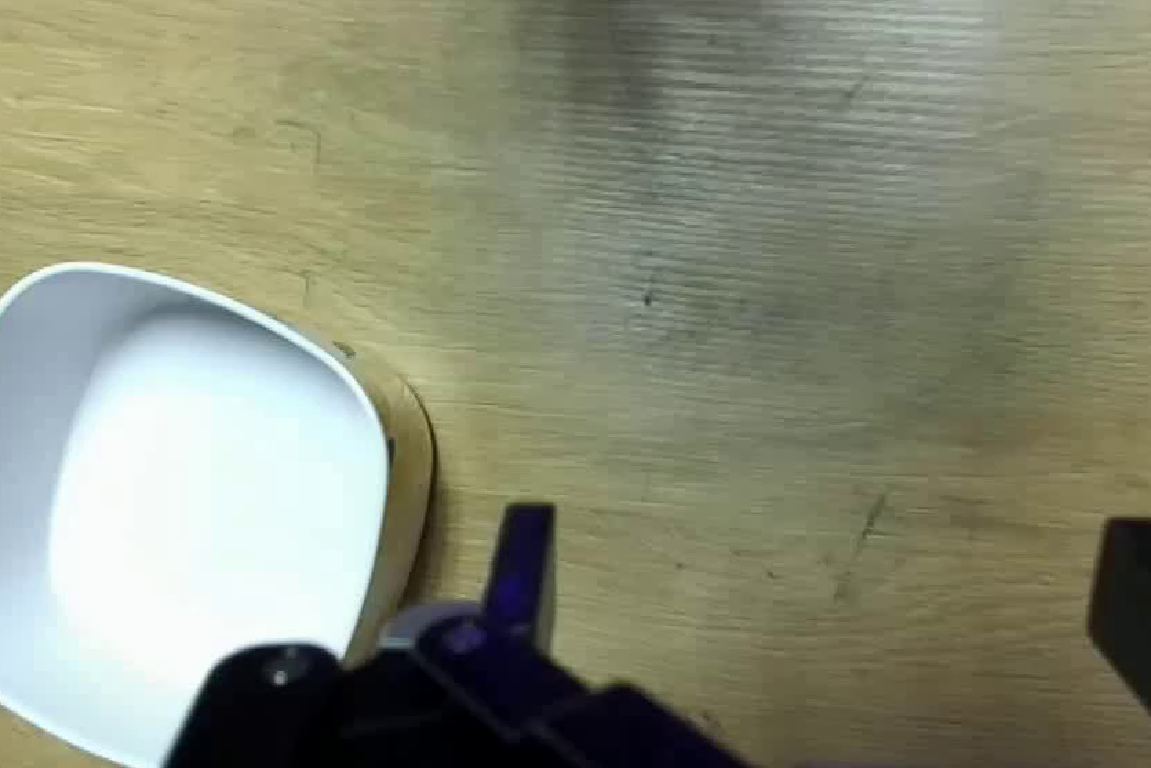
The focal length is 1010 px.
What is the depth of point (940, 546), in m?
0.377
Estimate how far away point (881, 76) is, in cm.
37.1
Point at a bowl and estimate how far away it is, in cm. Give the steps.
Pixel: (182, 469)
Edges: (75, 744), (251, 309)
Apparent size = √((251 - 75)² + (744 - 309)²) = 469 px
Physical size ≈ 17.9 cm
Distance from the camera = focal length × physical size / apparent size = 1010 × 17.9 / 469 = 38.5 cm
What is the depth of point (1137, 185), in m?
0.357
